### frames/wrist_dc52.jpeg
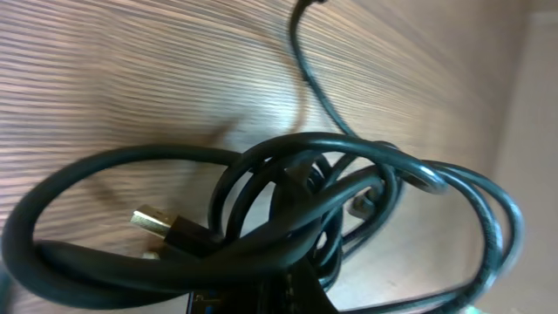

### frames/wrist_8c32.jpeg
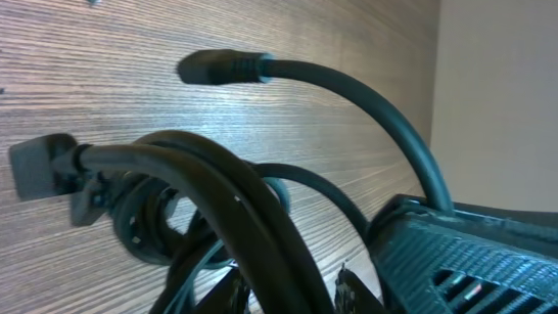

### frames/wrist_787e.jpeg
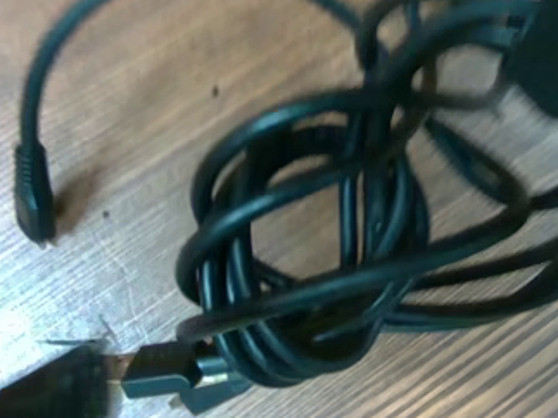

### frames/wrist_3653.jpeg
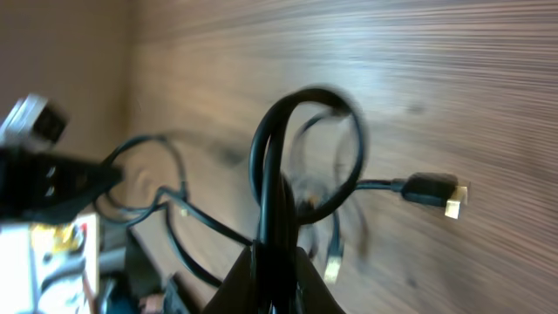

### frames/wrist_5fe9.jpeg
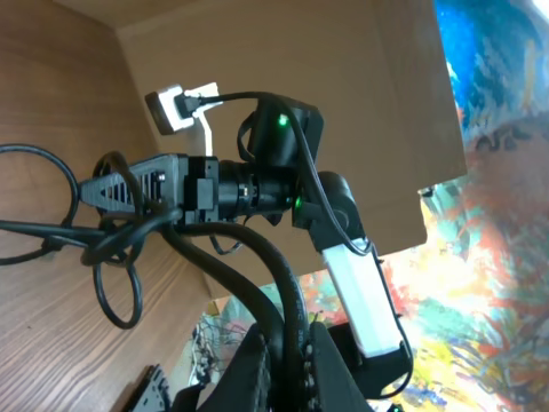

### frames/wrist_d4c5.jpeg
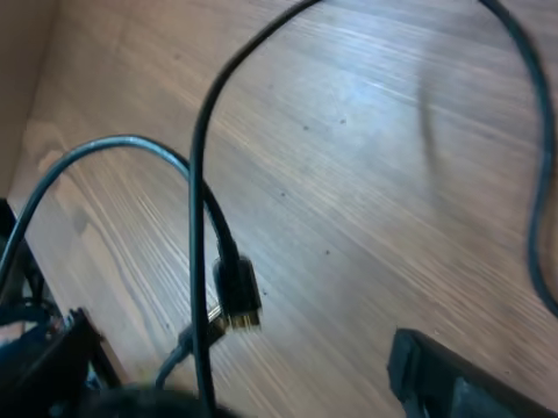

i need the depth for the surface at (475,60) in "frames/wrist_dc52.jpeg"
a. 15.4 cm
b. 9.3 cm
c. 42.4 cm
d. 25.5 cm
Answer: c
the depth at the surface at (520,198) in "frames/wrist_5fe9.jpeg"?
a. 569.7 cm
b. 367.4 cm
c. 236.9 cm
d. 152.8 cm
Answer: c
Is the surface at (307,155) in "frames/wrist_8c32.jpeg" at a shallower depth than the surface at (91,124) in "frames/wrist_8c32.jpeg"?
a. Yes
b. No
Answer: b
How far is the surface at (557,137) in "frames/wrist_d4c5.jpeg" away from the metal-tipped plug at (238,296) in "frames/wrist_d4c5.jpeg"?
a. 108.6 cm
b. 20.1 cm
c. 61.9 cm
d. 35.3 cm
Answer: b
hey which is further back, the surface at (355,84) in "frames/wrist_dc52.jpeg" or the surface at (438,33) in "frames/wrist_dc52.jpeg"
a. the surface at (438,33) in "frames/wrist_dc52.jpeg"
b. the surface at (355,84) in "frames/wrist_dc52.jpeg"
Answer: a
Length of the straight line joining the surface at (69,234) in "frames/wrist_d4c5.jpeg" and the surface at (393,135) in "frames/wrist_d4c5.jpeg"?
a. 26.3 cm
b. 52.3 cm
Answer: b
